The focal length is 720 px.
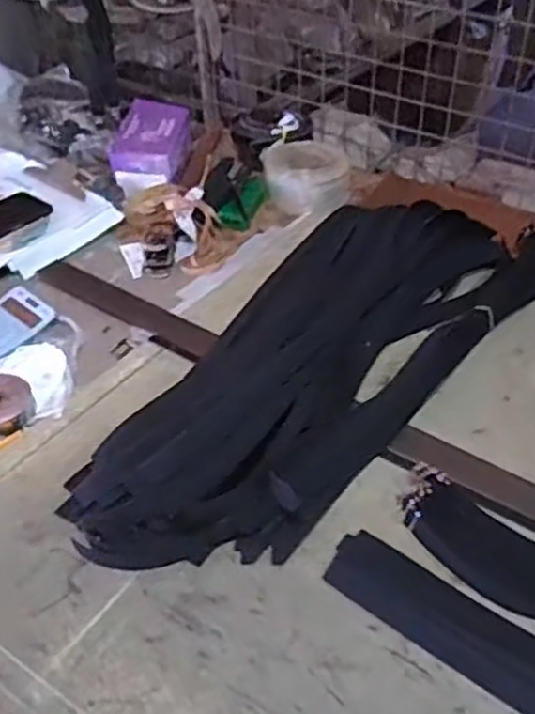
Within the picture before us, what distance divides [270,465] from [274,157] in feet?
2.279

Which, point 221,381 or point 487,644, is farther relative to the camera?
point 221,381

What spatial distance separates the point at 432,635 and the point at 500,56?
3.193 feet

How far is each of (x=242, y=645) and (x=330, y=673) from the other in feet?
0.285

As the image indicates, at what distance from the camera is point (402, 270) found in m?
1.062

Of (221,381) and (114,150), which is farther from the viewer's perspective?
(114,150)

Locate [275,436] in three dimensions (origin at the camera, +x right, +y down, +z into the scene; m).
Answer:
(0.011, 0.094, 0.830)

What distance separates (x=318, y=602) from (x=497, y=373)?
41.9 cm

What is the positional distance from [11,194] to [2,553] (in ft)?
2.338

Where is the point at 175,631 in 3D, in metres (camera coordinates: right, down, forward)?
(-0.087, 0.264, 0.686)

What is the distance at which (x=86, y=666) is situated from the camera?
26.02 inches

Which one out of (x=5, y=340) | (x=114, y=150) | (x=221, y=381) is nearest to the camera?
(x=221, y=381)

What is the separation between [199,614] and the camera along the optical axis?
27.50 inches

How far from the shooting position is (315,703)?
2.075ft

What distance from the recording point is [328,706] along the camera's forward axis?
0.631 metres

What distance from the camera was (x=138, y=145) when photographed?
52.65 inches

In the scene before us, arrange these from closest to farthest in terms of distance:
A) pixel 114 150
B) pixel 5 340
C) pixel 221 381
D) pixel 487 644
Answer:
1. pixel 487 644
2. pixel 221 381
3. pixel 5 340
4. pixel 114 150

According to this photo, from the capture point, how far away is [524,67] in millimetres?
1207

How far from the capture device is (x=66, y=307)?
43.13 inches

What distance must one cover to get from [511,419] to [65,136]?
3.177ft

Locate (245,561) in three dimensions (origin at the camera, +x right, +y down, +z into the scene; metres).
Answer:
(-0.022, 0.215, 0.745)

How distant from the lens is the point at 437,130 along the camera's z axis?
136.0 centimetres

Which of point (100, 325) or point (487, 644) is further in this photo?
point (100, 325)
